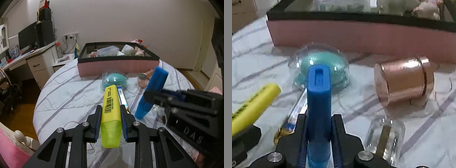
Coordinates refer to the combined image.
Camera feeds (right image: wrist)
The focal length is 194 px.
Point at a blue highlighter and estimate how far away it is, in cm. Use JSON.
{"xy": [319, 108], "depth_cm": 8.9}
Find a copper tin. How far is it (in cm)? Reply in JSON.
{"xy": [405, 80], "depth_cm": 16.2}
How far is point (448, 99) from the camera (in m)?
0.17
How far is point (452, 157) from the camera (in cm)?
12.4
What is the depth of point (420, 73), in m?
0.16
